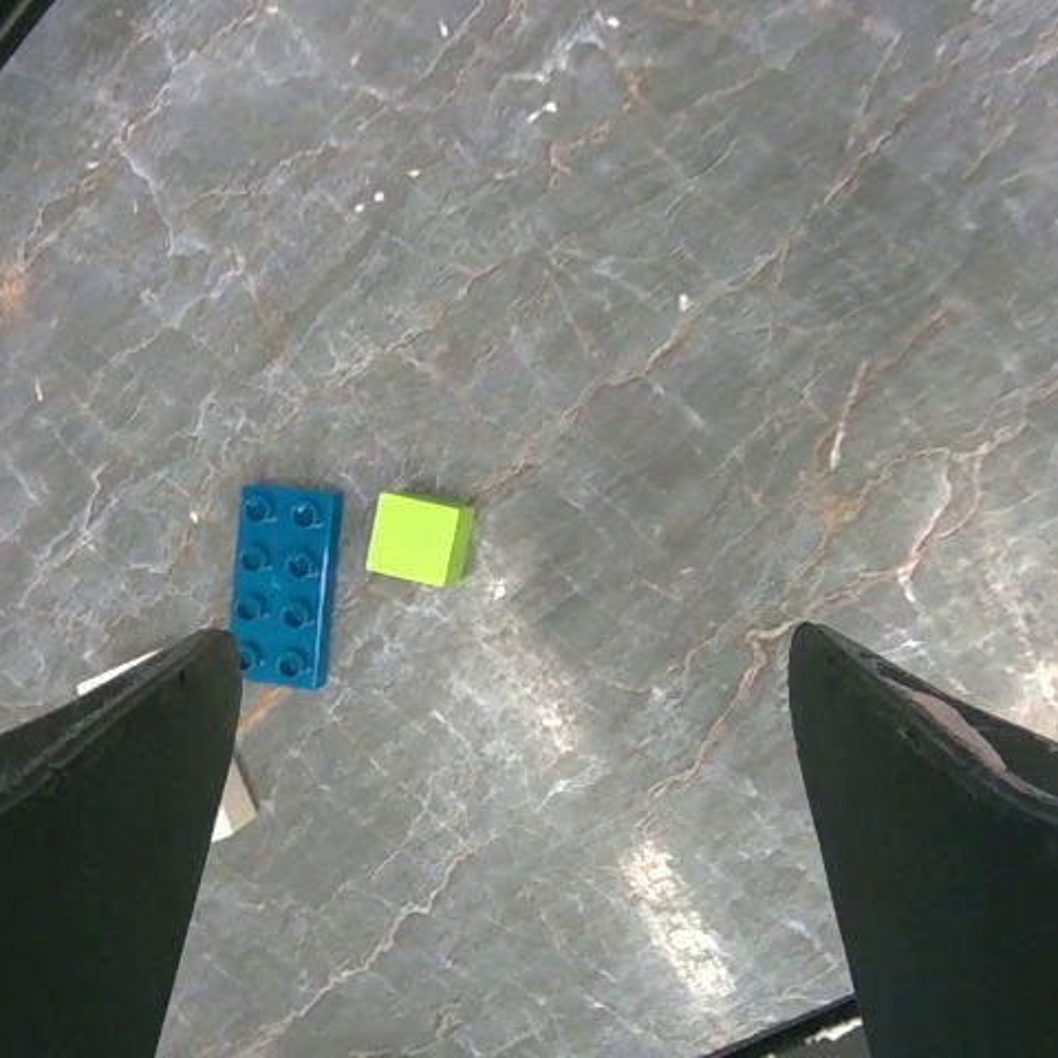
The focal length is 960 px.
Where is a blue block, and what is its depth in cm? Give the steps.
Position in the image: (283, 538)
Edge pixels: (275, 681), (292, 488)
Size in the image = sqrt((292 - 275)^2 + (681 - 488)^2) = 194 px
Physical size ≈ 6.2 cm
Depth = focal length * physical size / size in the image = 960 * 6.2 / 194 = 30.7 cm
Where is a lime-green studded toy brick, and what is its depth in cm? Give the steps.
Position in the image: (419, 534)
Edge pixels: (373, 532), (467, 547)
Size in the image = sqrt((467 - 373)^2 + (547 - 532)^2) = 95 px
Physical size ≈ 2.8 cm
Depth = focal length * physical size / size in the image = 960 * 2.8 / 95 = 28.3 cm
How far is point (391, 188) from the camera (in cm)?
30.4
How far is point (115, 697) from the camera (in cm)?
11.1
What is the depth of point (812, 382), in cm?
28.6
